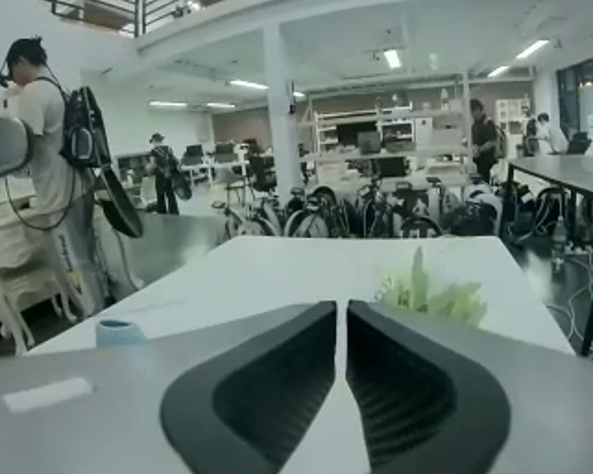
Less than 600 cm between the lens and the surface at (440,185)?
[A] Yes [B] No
A

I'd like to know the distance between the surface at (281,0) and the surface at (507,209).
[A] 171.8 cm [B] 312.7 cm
B

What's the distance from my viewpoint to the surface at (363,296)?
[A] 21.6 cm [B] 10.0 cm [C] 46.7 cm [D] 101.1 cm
C

